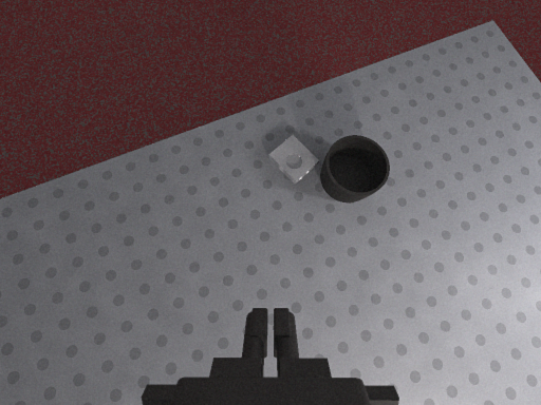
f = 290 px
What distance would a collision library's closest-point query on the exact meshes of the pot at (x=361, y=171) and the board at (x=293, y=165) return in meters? Approximately 0.008 meters.
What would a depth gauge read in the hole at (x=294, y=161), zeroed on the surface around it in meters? Approximately 0.005 meters.
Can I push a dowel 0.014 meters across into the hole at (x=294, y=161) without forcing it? Yes.
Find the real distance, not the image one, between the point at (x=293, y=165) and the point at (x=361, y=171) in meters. Approximately 0.132 meters.
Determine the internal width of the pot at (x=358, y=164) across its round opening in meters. Approximately 0.098 meters.
